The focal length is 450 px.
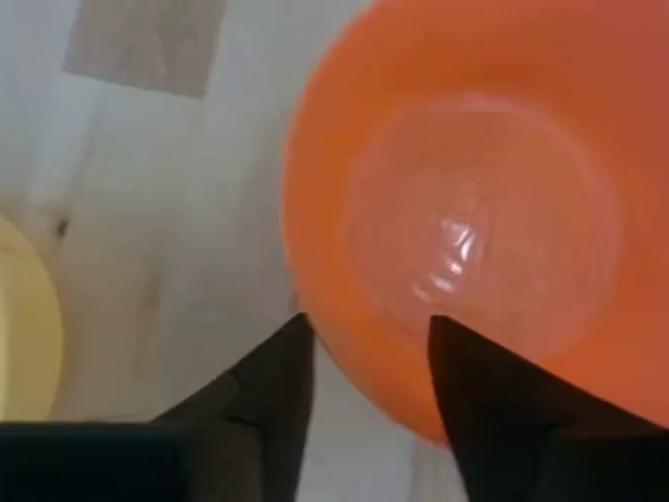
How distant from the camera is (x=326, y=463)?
0.132m

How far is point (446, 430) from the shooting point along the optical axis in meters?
0.093

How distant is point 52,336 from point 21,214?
39 mm

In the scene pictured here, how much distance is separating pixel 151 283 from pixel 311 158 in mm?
65

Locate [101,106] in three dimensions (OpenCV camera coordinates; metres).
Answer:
(-0.073, -0.045, 0.139)

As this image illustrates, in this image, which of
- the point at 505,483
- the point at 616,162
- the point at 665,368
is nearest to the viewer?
the point at 505,483

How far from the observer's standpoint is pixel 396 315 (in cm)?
13.0

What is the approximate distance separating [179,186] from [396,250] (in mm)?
69

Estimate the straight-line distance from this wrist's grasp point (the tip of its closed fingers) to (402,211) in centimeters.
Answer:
4.0

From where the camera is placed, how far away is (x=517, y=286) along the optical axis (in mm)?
133

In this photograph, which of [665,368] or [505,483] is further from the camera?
[665,368]

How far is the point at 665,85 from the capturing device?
0.108 meters

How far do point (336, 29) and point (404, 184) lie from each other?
5.8 cm

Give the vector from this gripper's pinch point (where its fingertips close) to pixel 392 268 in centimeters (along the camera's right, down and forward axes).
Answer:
(0.7, -1.4, 2.2)

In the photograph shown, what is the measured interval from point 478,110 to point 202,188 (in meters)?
0.086

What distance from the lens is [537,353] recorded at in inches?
5.16

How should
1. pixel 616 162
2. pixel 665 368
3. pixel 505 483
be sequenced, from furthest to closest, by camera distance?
1. pixel 616 162
2. pixel 665 368
3. pixel 505 483

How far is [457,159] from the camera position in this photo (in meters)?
0.134

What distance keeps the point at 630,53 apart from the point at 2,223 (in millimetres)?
174

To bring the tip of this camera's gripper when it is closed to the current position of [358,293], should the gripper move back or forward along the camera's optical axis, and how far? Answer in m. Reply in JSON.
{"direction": "forward", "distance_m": 0.019}

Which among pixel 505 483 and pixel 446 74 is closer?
pixel 505 483

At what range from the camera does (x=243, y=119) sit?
141 millimetres

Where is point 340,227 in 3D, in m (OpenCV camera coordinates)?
(0.002, -0.006, 0.129)

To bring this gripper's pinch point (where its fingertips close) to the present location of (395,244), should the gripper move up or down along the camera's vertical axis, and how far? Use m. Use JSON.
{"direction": "up", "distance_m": 0.021}

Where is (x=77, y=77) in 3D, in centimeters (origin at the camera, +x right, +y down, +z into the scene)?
(-8.0, -5.4, 14.0)

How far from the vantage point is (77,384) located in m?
0.131

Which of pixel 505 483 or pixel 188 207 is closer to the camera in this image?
pixel 505 483
